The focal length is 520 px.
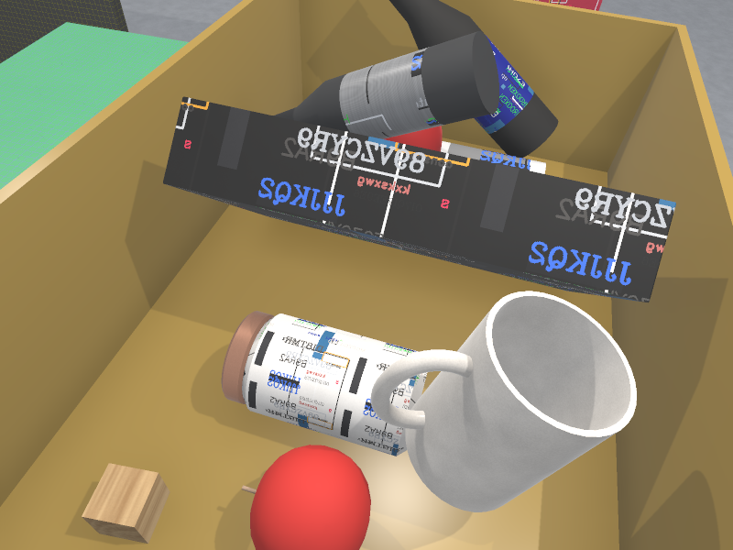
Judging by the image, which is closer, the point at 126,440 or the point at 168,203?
the point at 126,440

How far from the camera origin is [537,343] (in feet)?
0.95

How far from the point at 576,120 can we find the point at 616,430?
450 mm

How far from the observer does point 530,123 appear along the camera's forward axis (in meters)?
0.52

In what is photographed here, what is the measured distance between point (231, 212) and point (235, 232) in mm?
31

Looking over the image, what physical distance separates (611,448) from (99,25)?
2.00 m

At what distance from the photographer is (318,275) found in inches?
18.81

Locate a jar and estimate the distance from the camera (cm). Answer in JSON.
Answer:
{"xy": [316, 379], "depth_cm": 33.0}

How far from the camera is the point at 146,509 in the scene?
12.14 inches

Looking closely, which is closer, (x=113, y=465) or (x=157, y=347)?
(x=113, y=465)

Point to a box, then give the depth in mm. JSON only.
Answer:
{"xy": [423, 200], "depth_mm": 303}

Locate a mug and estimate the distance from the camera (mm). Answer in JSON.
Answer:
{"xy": [490, 421], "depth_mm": 234}

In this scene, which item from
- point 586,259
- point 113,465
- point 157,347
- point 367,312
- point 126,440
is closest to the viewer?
point 586,259

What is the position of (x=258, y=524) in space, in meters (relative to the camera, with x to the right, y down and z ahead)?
(-0.058, 0.133, 0.278)

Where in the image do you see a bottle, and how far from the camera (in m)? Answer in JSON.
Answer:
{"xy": [409, 92], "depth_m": 0.396}

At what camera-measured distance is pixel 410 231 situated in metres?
0.30

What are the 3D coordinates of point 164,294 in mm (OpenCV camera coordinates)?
(-176, 17, 453)

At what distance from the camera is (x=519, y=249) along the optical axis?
29.5cm

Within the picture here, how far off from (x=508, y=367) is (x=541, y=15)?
38.6 centimetres

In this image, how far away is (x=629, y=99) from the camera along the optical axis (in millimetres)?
549

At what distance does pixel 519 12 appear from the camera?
52.1 centimetres
